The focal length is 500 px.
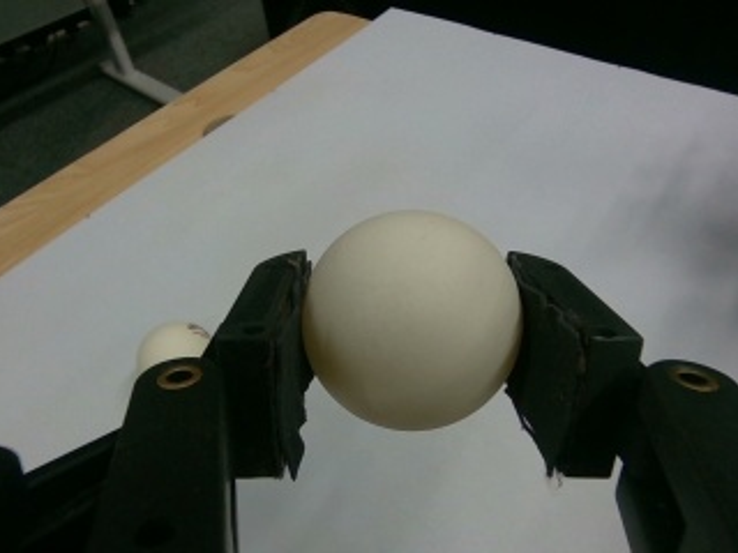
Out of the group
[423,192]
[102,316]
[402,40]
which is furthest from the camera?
[402,40]

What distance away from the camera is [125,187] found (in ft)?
1.33

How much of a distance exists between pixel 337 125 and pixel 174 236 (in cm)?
16.6

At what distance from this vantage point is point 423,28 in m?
0.52

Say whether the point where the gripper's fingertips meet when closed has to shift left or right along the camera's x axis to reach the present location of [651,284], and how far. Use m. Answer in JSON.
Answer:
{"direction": "right", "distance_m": 0.165}

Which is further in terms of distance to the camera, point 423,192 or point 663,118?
point 663,118

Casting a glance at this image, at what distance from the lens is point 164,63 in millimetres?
1718

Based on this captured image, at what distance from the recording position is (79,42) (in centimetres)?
184.1

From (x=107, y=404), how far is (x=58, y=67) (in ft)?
6.35

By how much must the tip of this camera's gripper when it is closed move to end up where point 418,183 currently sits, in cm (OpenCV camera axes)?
(2.8, -7.5, 25.6)

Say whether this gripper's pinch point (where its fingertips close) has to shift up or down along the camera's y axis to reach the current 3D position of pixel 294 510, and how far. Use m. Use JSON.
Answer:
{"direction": "down", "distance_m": 0.101}

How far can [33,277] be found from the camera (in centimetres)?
31.7

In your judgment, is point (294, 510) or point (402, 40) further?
point (402, 40)

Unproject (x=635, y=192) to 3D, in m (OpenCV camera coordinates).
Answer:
(0.190, -0.060, 0.360)

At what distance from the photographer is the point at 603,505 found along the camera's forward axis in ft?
0.74

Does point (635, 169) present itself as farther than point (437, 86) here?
No

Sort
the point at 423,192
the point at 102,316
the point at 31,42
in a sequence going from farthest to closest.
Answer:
the point at 31,42, the point at 423,192, the point at 102,316

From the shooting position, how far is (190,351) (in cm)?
24.2

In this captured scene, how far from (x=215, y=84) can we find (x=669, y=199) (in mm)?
420

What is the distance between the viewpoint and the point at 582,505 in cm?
22.7

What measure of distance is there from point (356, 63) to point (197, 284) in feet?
0.94

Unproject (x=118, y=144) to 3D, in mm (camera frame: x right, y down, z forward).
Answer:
(-226, -120, 443)

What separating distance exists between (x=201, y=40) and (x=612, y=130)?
179.5 centimetres

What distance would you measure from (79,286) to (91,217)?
0.07 meters

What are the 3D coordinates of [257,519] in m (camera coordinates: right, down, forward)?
(-0.051, 0.110, 0.224)

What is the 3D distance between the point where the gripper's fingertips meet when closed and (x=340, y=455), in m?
0.15

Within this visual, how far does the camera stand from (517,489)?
0.760ft
